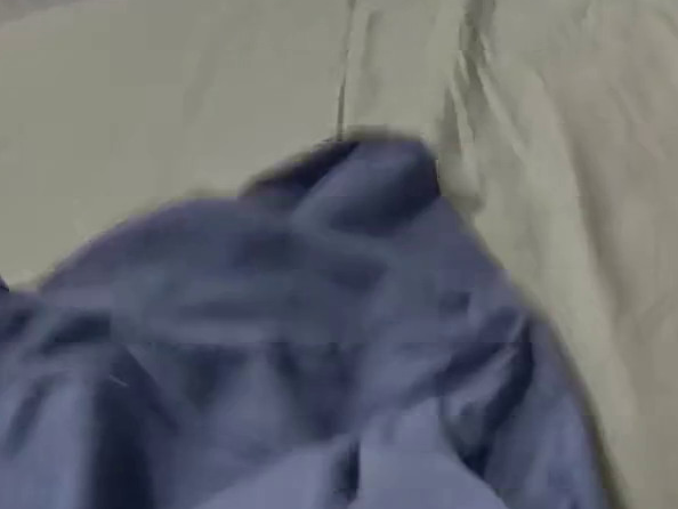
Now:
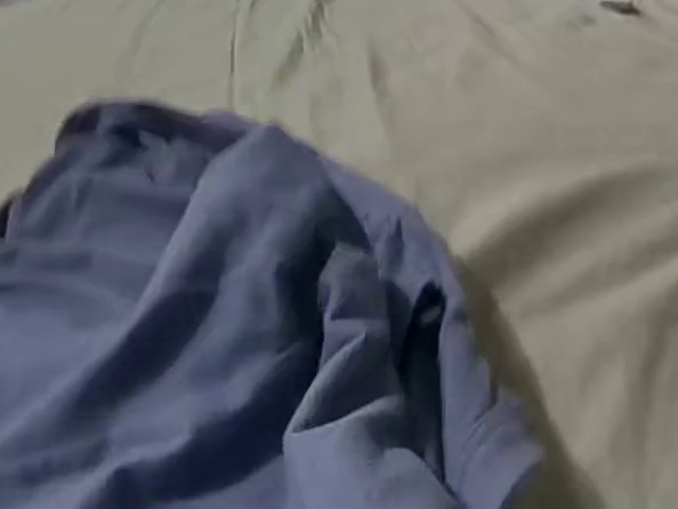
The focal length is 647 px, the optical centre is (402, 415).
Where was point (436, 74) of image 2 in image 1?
out of view
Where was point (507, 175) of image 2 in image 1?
out of view
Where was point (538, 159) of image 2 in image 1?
out of view
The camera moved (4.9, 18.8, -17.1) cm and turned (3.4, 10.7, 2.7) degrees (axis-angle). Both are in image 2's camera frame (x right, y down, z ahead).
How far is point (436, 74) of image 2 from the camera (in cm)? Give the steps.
Match in image 1: out of view, so can't triangulate
Estimated depth ≈ 44.6 cm
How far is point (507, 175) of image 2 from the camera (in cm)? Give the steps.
Match in image 1: out of view, so can't triangulate
Estimated depth ≈ 34.1 cm
